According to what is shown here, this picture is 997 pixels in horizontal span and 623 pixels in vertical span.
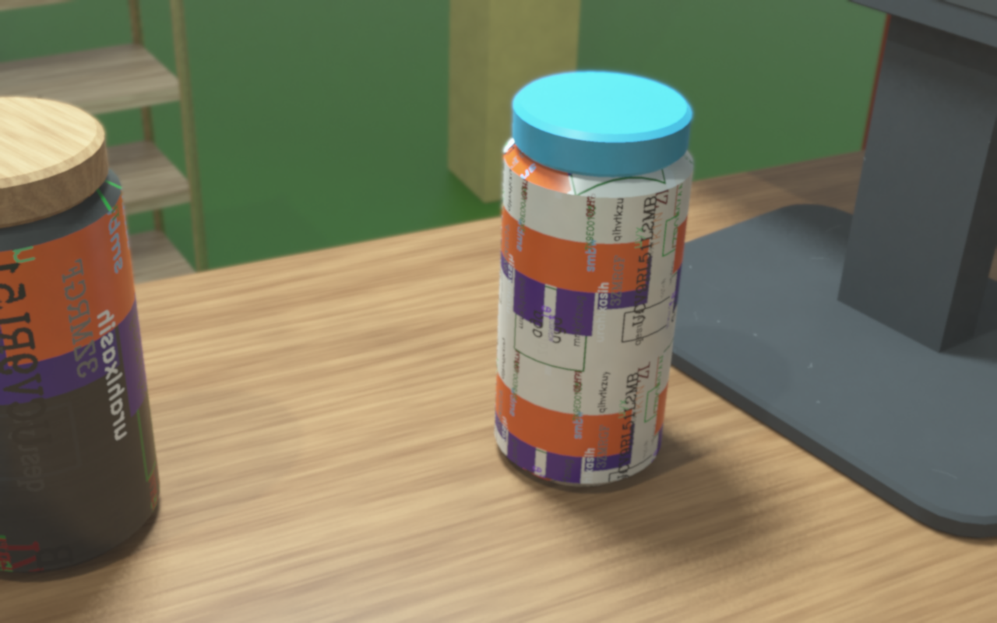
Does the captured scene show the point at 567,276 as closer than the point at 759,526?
Yes

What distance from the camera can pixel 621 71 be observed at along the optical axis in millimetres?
3470

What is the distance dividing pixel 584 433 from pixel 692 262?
17.9 centimetres

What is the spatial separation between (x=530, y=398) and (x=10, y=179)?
0.19 meters

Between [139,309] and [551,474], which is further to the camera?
[139,309]

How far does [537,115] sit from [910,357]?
22.2cm

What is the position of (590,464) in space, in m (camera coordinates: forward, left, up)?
(0.464, -0.033, -0.055)

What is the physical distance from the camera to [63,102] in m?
1.58

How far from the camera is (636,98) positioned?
43.1 cm

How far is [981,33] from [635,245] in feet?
0.55

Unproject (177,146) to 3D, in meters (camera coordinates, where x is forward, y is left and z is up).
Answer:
(2.947, 0.737, 0.380)

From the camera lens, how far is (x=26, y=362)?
1.253 ft

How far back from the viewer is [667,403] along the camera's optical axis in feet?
1.73

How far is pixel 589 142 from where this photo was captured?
0.40 m

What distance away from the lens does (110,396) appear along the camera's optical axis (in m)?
0.41

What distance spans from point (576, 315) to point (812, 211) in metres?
0.27

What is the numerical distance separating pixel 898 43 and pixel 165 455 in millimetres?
331

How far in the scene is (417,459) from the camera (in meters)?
0.49

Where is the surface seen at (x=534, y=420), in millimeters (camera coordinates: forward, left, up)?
(461, -13, -39)

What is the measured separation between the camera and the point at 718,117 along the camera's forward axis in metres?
3.20

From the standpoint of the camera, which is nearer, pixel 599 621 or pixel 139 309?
pixel 599 621

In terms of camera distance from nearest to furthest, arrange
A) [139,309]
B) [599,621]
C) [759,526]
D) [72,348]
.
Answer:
[72,348] < [599,621] < [759,526] < [139,309]

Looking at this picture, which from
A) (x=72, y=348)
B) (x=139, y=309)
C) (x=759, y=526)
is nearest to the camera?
(x=72, y=348)
